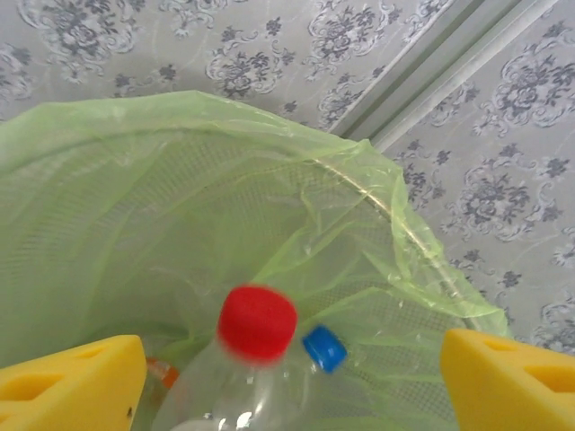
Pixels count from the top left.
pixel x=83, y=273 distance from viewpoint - 185 mm.
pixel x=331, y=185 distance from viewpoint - 194 mm.
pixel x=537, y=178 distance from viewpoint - 251 mm.
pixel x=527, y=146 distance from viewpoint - 257 mm.
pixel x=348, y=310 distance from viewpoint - 240 mm.
